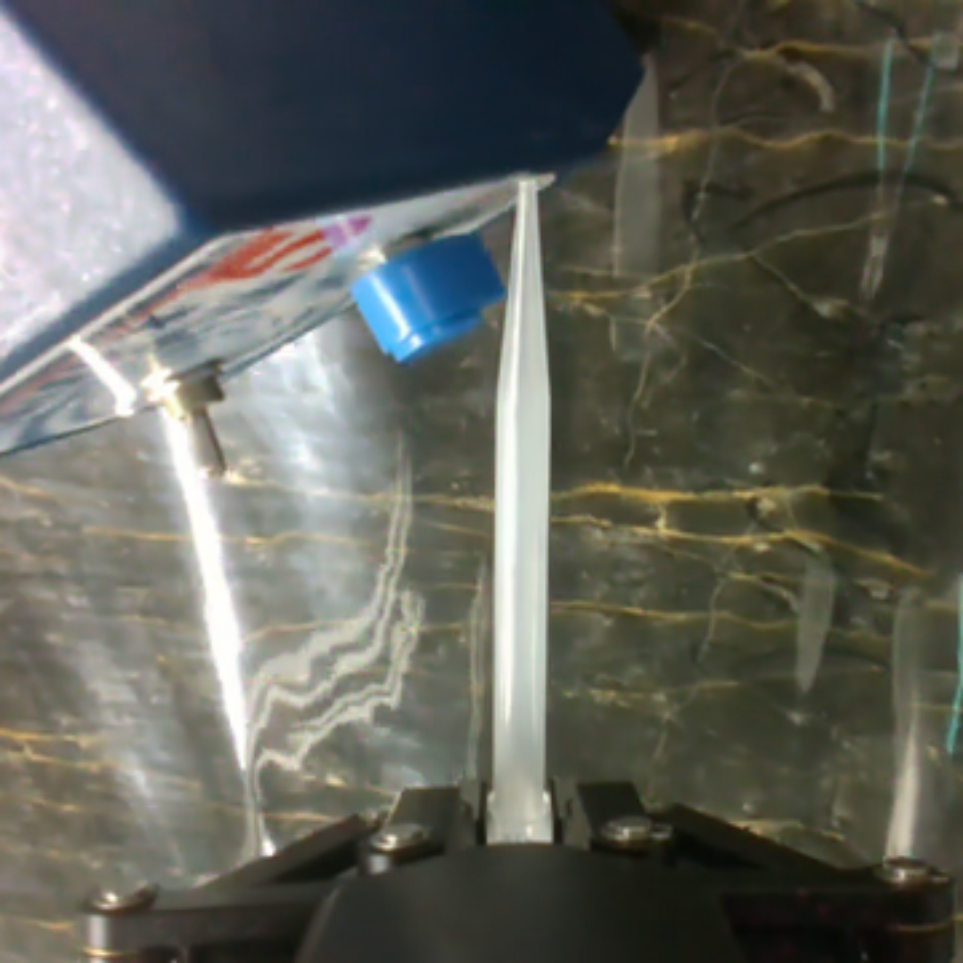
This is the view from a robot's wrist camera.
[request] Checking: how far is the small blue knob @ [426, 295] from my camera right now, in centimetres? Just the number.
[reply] 20.2
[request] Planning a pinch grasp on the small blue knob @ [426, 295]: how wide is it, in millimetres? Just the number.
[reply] 16
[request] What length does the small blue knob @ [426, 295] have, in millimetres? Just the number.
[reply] 24
